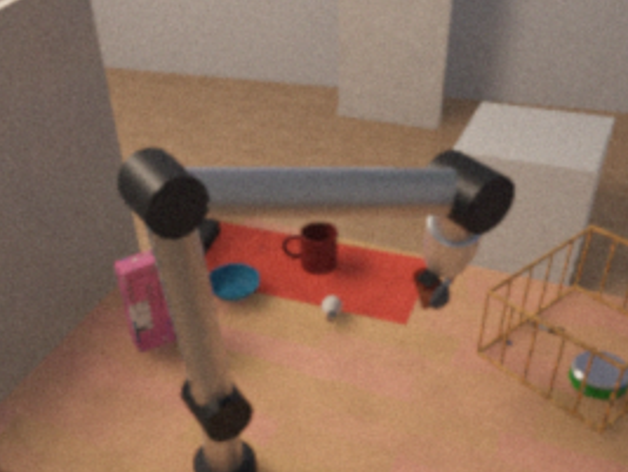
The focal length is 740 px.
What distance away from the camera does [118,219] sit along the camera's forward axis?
5.815 feet

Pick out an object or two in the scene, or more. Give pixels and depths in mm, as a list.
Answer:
- mug [316,254]: 1459 mm
- box [144,301]: 1252 mm
- can [598,376]: 1209 mm
- bowl [234,282]: 1465 mm

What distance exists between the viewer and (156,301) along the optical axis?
1.27m

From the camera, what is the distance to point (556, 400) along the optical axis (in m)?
1.20

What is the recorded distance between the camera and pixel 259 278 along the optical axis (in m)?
1.43

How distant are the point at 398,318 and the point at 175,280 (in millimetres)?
640

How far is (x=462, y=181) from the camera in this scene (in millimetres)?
869

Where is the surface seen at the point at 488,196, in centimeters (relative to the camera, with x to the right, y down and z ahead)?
(18.7, -4.1, 86.7)

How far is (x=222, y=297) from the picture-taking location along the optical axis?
4.546 ft

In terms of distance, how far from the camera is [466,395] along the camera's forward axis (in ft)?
4.01

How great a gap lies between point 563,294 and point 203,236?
0.70 metres

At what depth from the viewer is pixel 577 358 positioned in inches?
48.94

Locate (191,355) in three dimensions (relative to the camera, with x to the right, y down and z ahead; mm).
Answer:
(-153, 149, 902)
